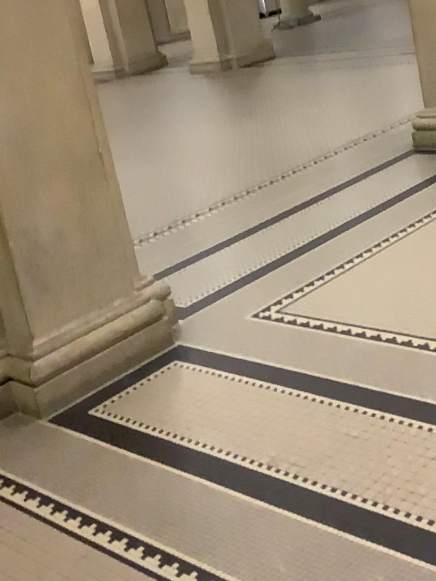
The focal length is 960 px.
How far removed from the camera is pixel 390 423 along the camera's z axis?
132 inches

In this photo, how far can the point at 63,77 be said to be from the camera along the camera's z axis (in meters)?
4.08

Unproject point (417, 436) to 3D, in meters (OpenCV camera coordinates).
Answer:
(0.66, 0.48, 3.23)

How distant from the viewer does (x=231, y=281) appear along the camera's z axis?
4864mm

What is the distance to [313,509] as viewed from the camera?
298cm

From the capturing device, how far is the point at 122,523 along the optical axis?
3.14 metres

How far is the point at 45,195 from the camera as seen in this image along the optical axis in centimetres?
404

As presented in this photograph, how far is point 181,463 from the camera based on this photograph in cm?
340

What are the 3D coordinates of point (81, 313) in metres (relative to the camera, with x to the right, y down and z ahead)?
(-0.59, 0.10, 4.23)

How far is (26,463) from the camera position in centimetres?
365

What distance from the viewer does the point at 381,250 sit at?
4916 mm

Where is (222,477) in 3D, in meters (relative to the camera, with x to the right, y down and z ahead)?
(0.02, 0.61, 3.26)
